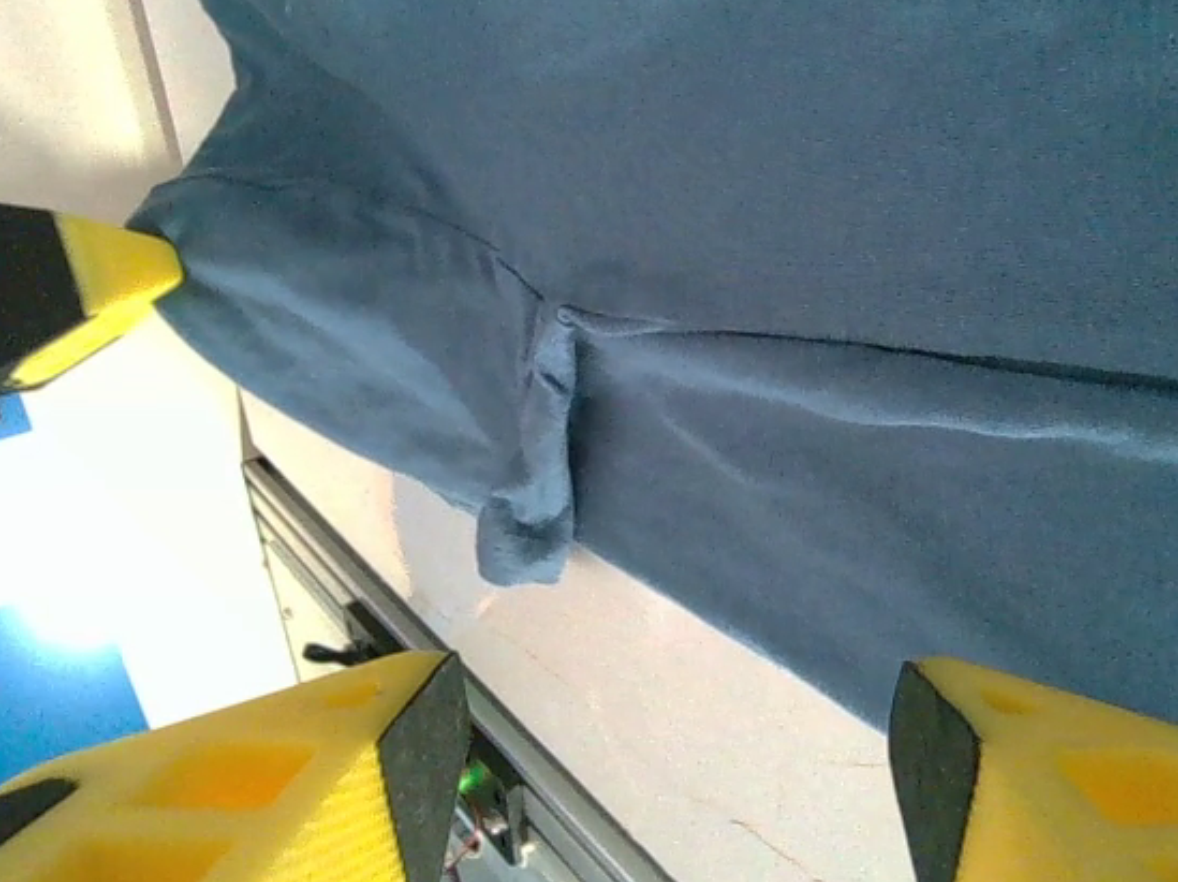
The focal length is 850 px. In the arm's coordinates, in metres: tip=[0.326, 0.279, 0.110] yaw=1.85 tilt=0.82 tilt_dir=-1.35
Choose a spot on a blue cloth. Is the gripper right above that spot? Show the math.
Blue cloth: at (855, 256)
Going straight down, the gripper lands at: (1065, 428)
Gap right in the image ≈ -0.049 m
Gap up in the image ≈ 0.022 m
Image right, in the arm's axes = (cos(yaw), sin(yaw)) = (cos(1.85), sin(1.85)) = (-0.276, 0.961)
Image up, in the arm's axes = (-sin(yaw), cos(yaw)) = (-0.961, -0.276)
Move = gap right · image right + gap up · image up = -0.049 · (-0.276, 0.961) + 0.022 · (-0.961, -0.276) = (-0.008, -0.053) m
Goal = tip + move = (0.326, 0.279) + (-0.008, -0.053) = (0.318, 0.226) m
Length of the move = √((-0.008)² + (-0.053)²) = 0.054 m
Lined up (within 0.02 m)? 0.054 ≥ 0.02, so no
